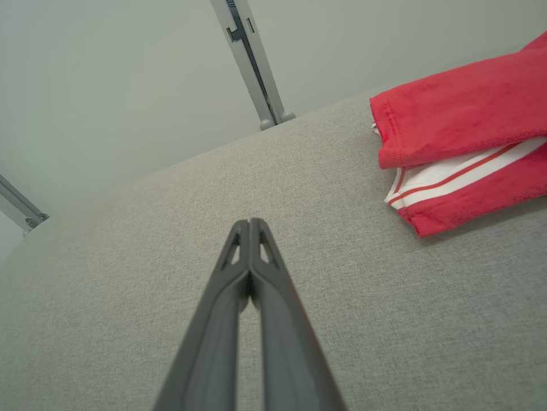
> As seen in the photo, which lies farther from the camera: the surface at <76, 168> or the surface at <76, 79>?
The surface at <76, 168>.
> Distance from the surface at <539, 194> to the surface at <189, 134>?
84.8 cm.
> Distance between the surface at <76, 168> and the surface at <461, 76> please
112.1 cm.
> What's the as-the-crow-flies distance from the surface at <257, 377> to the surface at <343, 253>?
12.2 cm.
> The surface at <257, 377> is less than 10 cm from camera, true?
No.
